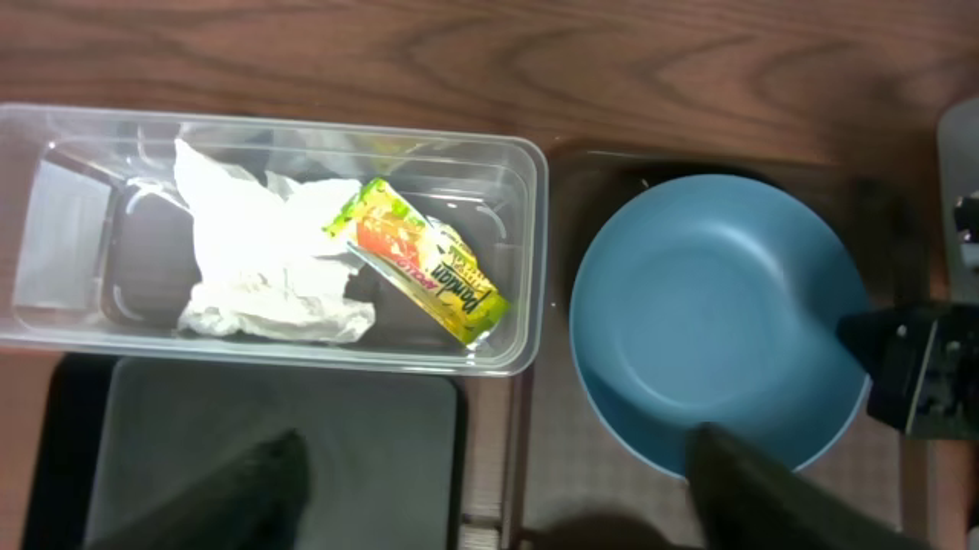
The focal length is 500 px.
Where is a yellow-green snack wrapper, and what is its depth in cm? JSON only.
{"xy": [403, 242], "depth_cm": 35.0}
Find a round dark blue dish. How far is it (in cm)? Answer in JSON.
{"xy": [719, 284], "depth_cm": 37.1}
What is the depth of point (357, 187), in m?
0.34
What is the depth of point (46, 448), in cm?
31.2
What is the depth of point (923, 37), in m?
0.41
